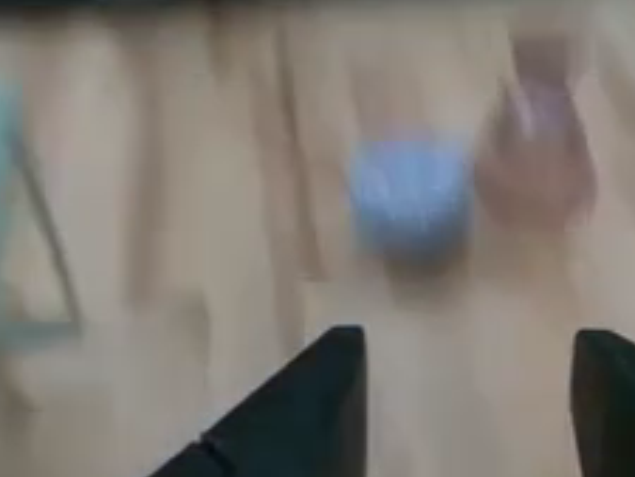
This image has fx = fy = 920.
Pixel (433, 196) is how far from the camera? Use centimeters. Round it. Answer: 44 cm
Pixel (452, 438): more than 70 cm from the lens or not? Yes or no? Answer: No
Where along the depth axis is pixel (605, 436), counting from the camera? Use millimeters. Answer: 92 mm
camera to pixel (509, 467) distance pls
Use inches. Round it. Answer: 15 in
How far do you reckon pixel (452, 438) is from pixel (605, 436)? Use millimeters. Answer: 306 mm
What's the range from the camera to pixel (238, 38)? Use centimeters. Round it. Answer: 63 cm
